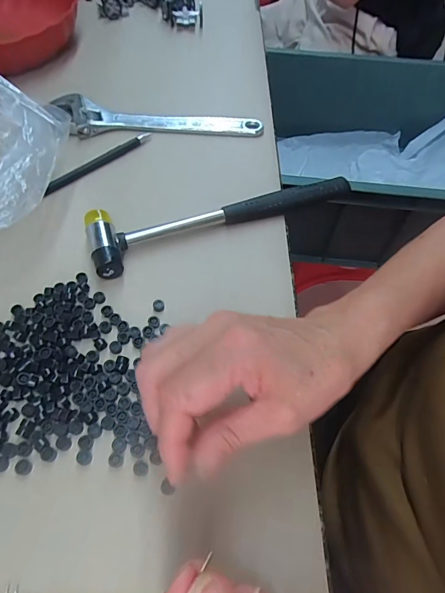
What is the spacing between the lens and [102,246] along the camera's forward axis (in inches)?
12.20

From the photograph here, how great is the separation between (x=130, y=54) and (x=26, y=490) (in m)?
0.628

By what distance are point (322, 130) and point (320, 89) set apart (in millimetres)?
85

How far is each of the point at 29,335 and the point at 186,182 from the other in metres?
0.231

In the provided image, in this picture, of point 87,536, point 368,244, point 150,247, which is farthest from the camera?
point 368,244

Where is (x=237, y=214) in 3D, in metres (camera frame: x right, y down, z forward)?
(0.013, -0.076, 0.351)

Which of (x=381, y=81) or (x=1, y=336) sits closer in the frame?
(x=1, y=336)

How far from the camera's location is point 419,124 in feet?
2.458

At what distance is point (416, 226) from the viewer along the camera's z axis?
0.564 meters

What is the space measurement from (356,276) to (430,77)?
37.0cm

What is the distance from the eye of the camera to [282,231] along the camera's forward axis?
0.356m

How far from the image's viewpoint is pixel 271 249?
0.347 metres

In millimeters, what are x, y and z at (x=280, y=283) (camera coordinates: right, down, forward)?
(50, -11, 325)

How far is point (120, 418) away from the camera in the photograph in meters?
0.256

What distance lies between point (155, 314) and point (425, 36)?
96.8cm

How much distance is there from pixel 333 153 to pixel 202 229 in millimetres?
559

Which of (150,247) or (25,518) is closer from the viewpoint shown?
(25,518)

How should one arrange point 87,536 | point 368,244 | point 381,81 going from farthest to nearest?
point 381,81, point 368,244, point 87,536

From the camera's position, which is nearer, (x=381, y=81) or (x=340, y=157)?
(x=381, y=81)

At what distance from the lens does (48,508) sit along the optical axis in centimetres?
22.9

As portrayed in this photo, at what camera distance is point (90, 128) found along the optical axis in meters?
0.416

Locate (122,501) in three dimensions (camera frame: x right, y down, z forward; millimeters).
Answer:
(-61, 126, 231)

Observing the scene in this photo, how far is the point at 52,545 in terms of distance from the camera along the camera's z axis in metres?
0.219
